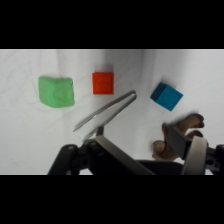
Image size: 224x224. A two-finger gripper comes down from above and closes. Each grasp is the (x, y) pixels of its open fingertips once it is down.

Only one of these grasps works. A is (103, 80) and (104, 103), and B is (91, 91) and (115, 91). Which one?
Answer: B

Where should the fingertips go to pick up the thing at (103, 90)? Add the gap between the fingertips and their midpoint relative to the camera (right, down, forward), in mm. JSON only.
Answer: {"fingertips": [[90, 83], [116, 83]], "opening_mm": 77, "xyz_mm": [-25, -87, 346]}

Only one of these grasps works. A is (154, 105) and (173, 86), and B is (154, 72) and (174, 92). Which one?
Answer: A

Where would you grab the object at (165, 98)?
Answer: [[156, 108], [172, 83]]

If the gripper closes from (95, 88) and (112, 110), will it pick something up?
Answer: No

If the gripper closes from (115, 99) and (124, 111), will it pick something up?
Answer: Yes

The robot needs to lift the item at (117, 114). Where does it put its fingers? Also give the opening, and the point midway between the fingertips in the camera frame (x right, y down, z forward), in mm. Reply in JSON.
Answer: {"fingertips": [[101, 102], [117, 123]], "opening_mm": 90, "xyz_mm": [-10, 0, 395]}

